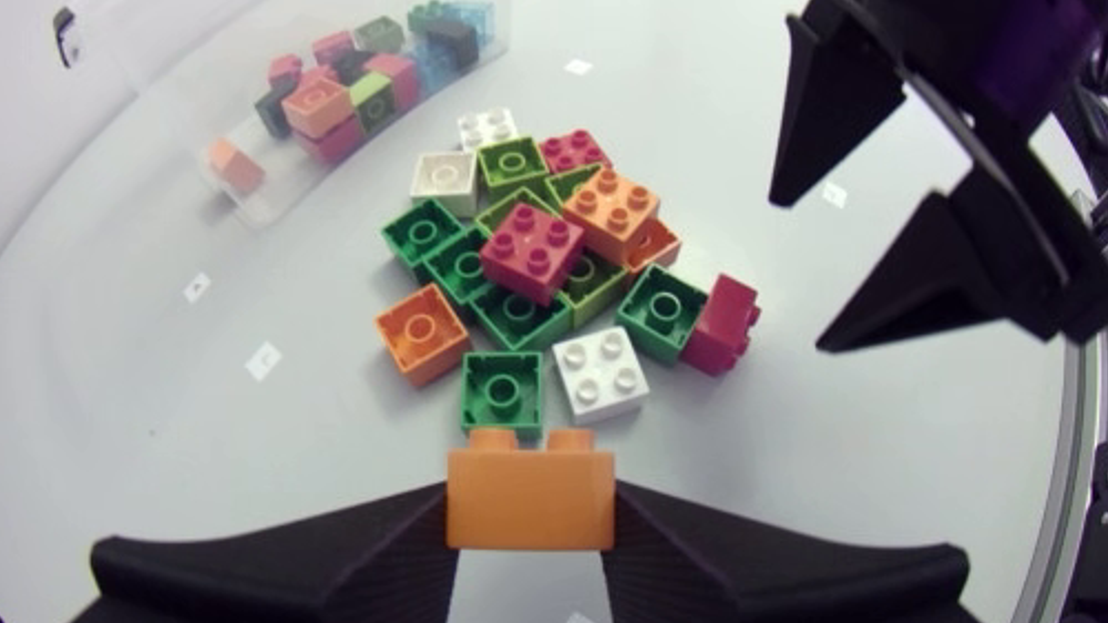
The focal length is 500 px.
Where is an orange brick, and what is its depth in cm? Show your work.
Position in the image: (532, 488)
Edge pixels: (446, 488), (614, 488)
Span in pixels = 614 - 446 = 168 px
Real span ≈ 3.2 cm
Distance = focal length × real span / span in pixels = 500 × 3.2 / 168 = 9.5 cm
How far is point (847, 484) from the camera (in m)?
0.191
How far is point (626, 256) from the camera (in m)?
0.210
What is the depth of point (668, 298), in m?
0.211
